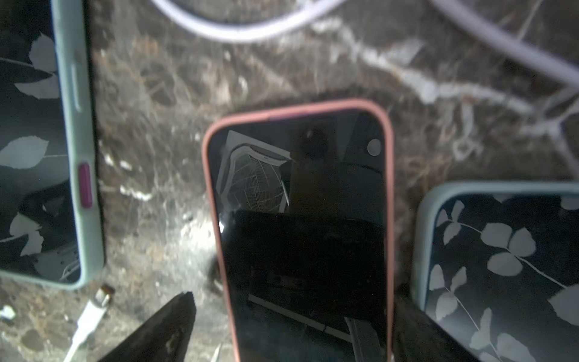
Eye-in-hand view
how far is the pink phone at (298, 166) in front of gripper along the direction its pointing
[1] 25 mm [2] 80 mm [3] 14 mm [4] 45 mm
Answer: 3
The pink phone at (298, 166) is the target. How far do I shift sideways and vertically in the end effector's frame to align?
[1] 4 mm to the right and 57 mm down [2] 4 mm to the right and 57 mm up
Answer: 2
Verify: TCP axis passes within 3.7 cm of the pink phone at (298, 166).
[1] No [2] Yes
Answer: 1
